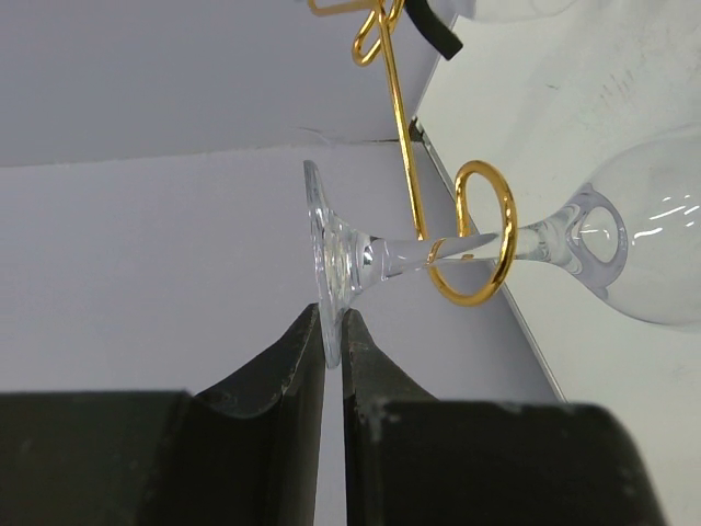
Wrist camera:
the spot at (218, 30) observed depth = 475 mm.
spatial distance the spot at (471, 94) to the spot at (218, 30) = 307 mm.
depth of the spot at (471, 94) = 531 mm.
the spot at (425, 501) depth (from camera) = 28 mm.
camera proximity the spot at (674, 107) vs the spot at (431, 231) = The spot at (674, 107).
